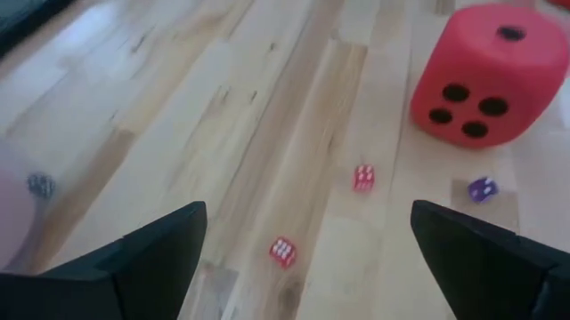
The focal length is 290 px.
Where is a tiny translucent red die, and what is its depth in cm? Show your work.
Pixel: (281, 252)
Endpoints: (274, 242), (293, 261)
Apparent size = √((293 - 274)² + (261 - 242)²) = 27 px
Actual size ≈ 1.8 cm
Depth = focal length · actual size / apparent size = 290 · 1.8 / 27 = 19.3 cm
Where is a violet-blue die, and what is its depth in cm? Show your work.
Pixel: (484, 189)
Endpoints: (470, 197), (493, 182)
Apparent size = √((493 - 470)² + (197 - 182)²) = 27 px
Actual size ≈ 1.9 cm
Depth = focal length · actual size / apparent size = 290 · 1.9 / 27 = 20.4 cm
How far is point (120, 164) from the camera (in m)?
0.244
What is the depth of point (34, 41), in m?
0.345
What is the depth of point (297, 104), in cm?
27.2
